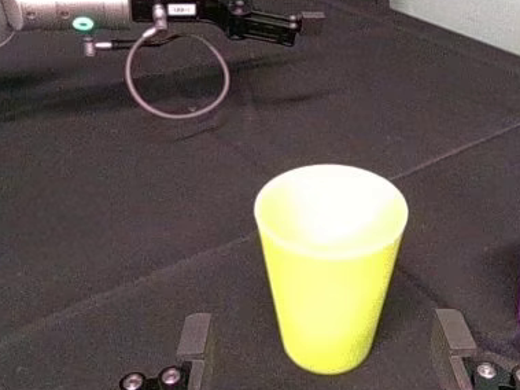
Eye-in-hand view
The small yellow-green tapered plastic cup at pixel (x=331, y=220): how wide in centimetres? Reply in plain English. 5.4 centimetres wide.
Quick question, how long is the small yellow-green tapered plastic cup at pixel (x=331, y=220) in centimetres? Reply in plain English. 9.3 centimetres, roughly.
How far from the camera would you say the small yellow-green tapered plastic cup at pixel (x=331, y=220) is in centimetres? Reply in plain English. 25.9 centimetres from the camera.
